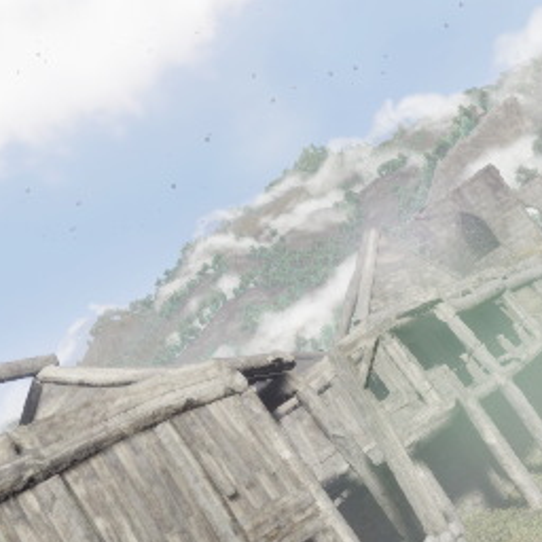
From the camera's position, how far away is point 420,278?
2448 centimetres

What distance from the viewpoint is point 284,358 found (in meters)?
15.6

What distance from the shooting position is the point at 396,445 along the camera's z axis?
12.4m

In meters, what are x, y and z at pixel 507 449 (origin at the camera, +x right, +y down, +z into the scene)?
(5.38, 3.96, 15.44)

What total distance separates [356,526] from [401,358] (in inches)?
209

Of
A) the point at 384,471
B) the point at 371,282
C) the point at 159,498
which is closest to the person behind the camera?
the point at 159,498

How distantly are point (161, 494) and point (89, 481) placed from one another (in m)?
1.22

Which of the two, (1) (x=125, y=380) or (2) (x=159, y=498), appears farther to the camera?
(1) (x=125, y=380)

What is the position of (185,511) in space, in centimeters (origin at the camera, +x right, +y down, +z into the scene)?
(-127, 370, 1137)

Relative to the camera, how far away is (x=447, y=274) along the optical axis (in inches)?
1032

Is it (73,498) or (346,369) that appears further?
(346,369)

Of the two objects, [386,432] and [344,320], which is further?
[344,320]

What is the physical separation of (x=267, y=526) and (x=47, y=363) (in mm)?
7429

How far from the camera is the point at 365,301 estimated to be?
20.9 meters

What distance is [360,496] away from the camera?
752 inches

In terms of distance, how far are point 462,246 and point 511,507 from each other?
2398cm

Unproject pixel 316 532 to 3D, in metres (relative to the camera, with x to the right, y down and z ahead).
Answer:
(0.91, 4.67, 12.98)

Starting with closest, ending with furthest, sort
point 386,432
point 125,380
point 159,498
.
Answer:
point 159,498 < point 386,432 < point 125,380

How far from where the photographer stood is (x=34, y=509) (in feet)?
32.2

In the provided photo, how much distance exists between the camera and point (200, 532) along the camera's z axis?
11329mm

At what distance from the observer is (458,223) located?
38610 mm

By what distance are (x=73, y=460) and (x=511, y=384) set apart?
1154cm

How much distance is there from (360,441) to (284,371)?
234 inches
